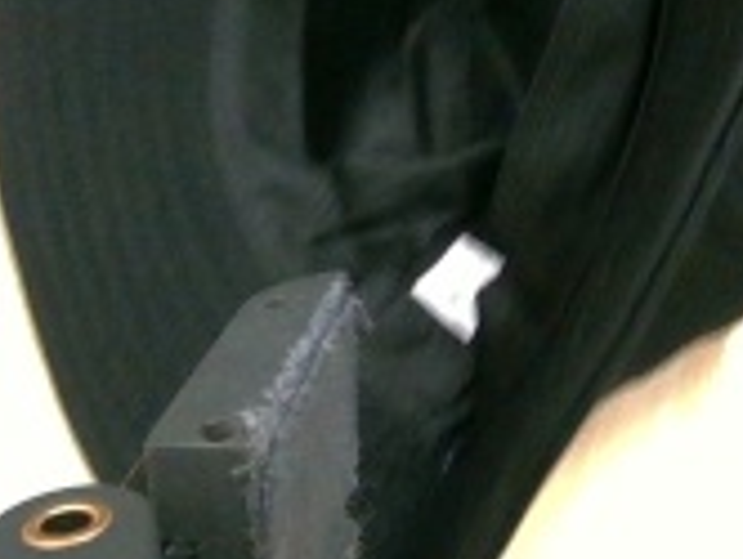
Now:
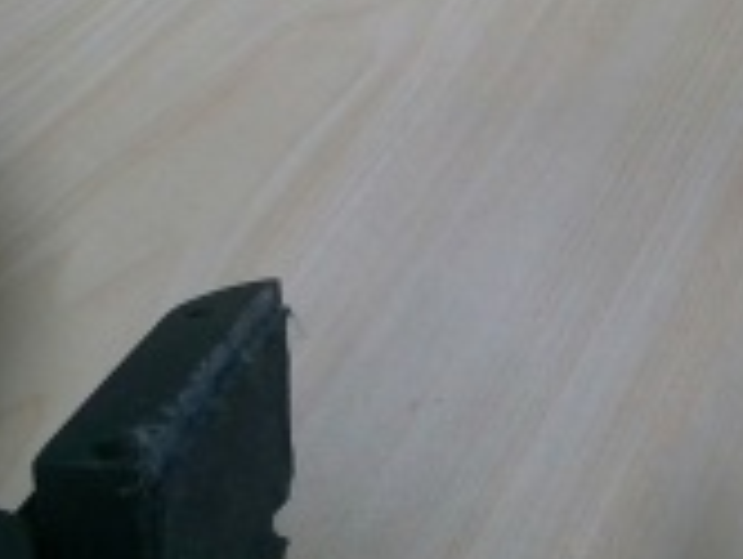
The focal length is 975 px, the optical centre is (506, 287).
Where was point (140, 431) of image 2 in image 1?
on the gripper
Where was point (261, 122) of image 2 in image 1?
hidden
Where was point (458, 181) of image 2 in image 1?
out of view
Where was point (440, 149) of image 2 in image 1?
out of view
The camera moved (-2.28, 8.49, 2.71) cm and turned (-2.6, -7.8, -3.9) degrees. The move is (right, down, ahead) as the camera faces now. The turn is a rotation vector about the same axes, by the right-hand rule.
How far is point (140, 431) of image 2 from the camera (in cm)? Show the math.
Same point in image 1: it moves with the camera, so can't triangulate
Depth ≈ 7.3 cm
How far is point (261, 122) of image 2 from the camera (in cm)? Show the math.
Same point in image 1: hidden, so can't triangulate
Depth ≈ 23.3 cm
